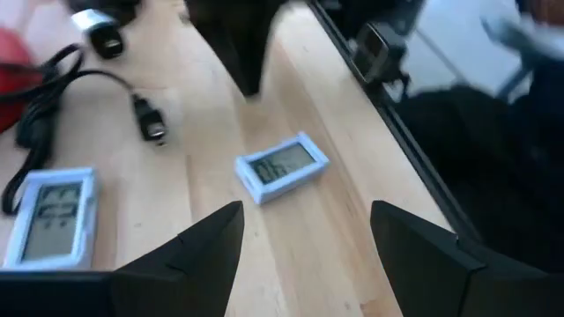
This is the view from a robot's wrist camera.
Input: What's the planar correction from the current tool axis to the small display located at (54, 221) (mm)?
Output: 137 to the left and 29 down
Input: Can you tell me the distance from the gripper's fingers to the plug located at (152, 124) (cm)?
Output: 15.0
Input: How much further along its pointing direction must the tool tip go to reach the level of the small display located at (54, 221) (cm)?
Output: 3.7
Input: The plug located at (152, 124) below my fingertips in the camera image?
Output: no
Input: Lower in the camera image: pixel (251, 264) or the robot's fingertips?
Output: pixel (251, 264)
